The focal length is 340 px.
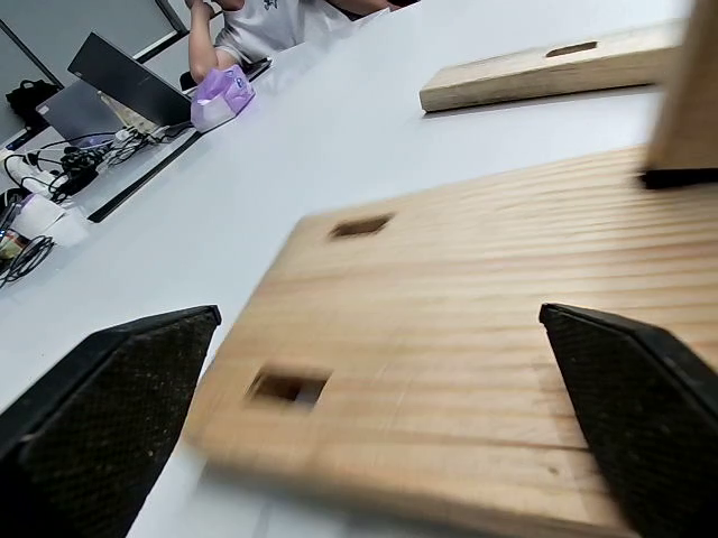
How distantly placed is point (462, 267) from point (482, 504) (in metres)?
0.078

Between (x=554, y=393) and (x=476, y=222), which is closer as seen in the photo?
(x=554, y=393)

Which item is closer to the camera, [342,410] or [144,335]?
[144,335]

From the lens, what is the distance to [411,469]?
0.089m

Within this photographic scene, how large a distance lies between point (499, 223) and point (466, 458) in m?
0.093

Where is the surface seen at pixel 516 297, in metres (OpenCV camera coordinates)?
(0.049, 0.002, 0.113)

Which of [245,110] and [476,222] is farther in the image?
[245,110]

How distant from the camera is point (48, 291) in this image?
36.9 centimetres

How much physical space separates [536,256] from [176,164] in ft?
1.921

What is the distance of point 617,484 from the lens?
0.070 meters

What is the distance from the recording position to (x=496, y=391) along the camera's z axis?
9.4cm

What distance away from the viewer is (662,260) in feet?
0.345

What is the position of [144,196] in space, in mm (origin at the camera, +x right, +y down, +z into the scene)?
(-317, -133, 482)

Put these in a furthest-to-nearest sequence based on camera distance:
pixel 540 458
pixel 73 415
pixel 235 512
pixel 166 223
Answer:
pixel 166 223 → pixel 235 512 → pixel 540 458 → pixel 73 415

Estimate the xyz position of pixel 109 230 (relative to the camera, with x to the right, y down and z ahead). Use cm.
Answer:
(-33.2, -7.7, 43.7)

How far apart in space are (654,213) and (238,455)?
0.164 metres

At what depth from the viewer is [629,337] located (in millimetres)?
65

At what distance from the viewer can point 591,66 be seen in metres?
0.219

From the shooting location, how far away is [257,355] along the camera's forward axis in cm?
14.0

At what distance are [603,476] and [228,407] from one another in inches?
4.58

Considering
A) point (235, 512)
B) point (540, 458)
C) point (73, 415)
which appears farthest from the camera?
point (235, 512)

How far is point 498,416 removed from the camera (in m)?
0.090

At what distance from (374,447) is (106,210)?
0.607 m
